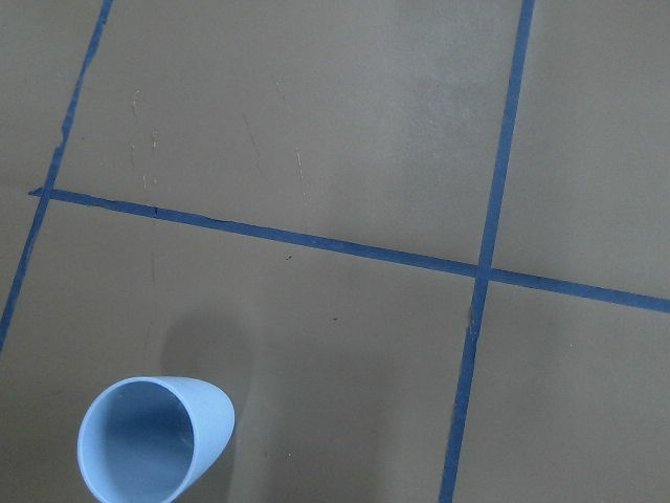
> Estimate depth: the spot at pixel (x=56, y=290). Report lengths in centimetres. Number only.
42.8
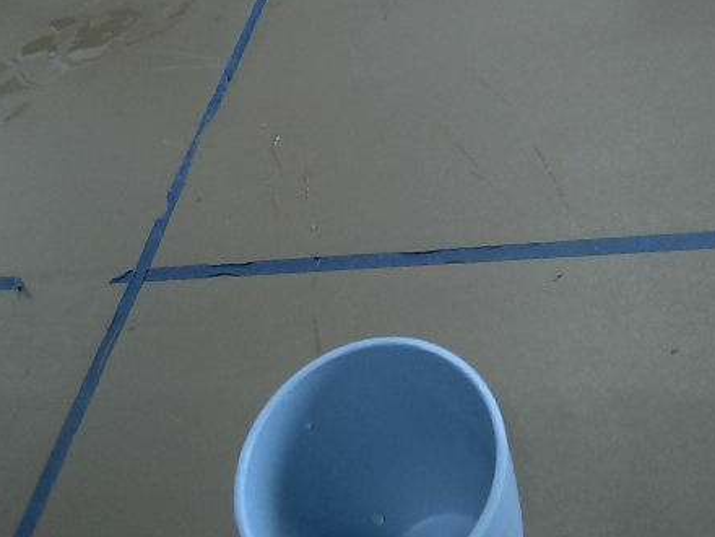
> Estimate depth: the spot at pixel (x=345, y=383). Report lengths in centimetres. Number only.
23.8
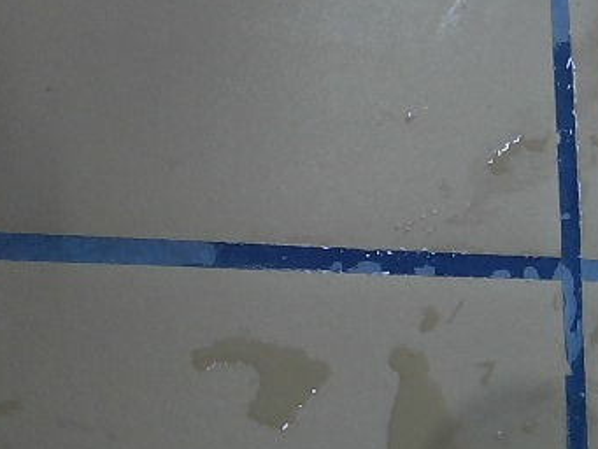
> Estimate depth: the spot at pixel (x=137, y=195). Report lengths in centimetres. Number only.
30.5
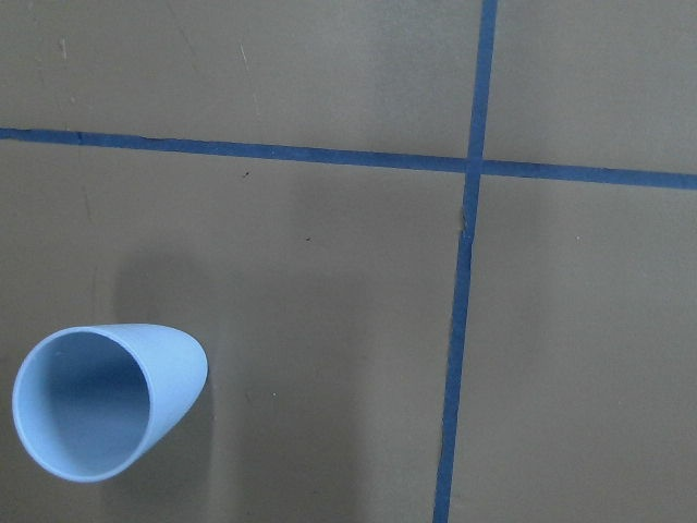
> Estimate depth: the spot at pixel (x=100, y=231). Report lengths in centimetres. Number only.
36.6
